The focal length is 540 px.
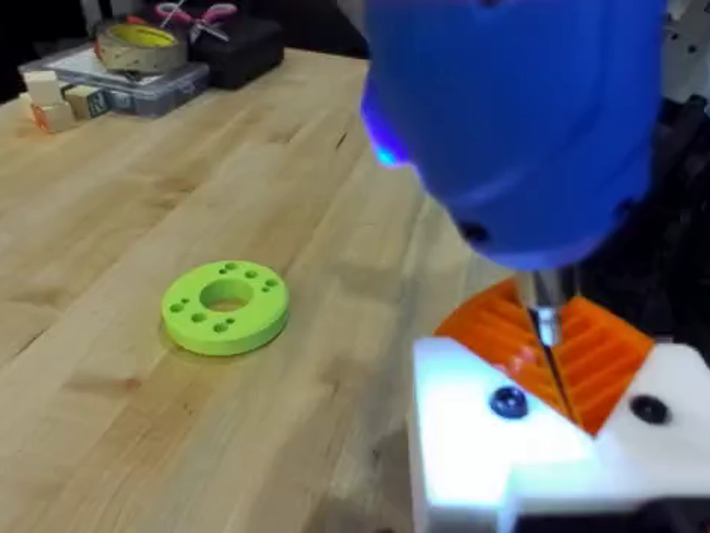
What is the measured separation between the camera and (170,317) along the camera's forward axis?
37.7cm

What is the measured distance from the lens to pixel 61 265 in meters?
0.448

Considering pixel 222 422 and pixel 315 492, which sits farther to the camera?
pixel 222 422

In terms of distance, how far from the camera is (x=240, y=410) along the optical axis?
1.114ft

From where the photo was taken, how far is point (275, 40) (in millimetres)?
840

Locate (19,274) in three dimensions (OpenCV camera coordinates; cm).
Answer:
(-25.9, 0.6, 43.8)

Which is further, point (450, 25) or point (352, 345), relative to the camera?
point (352, 345)

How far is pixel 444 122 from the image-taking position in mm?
79

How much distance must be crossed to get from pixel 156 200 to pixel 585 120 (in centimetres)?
51.2

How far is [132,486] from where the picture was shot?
298 millimetres

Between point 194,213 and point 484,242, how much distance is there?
0.462 meters

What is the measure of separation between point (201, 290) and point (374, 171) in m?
0.276

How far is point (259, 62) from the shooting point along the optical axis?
81.9 cm

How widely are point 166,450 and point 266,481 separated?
63mm

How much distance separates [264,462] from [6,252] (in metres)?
0.301

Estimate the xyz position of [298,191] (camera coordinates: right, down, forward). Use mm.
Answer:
(-58, -77, 562)

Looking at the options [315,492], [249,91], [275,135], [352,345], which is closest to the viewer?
[315,492]

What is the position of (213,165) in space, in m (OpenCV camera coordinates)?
(-0.152, -0.110, 0.598)

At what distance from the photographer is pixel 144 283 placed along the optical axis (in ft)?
1.427

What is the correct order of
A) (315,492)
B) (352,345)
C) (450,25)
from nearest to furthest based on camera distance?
(450,25), (315,492), (352,345)

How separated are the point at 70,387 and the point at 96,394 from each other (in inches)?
0.74

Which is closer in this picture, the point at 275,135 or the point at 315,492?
the point at 315,492

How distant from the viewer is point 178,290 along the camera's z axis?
15.67 inches
